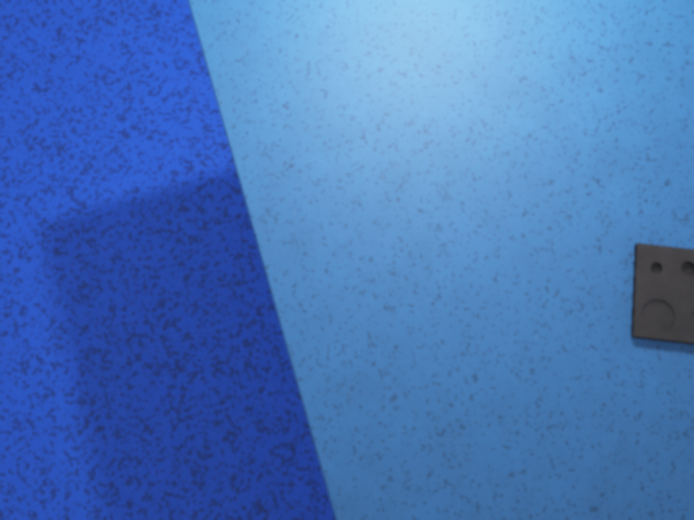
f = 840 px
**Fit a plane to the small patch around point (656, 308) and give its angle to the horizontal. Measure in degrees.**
2°

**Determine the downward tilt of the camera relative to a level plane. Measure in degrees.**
77°

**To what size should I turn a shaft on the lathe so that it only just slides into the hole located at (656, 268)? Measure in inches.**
0.6 inches

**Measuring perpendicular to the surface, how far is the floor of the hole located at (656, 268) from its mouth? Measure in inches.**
0.3 inches

